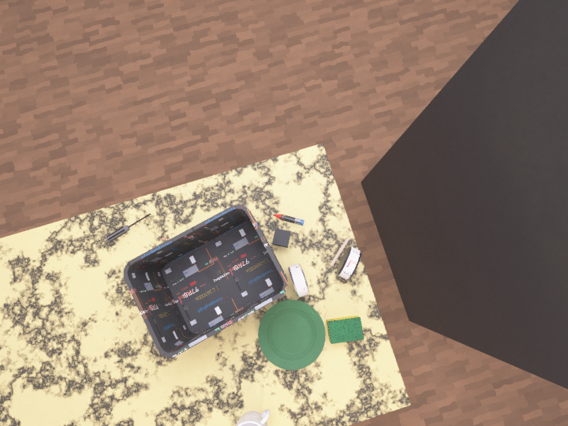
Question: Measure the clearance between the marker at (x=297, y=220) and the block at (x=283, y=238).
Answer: About 0.028 m.

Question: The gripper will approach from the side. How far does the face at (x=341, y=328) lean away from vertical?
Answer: About 90°.

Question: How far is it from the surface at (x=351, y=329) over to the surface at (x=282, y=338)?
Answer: About 0.187 m.

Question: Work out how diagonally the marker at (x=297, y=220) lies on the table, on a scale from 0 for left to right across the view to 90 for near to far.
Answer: About 15°.

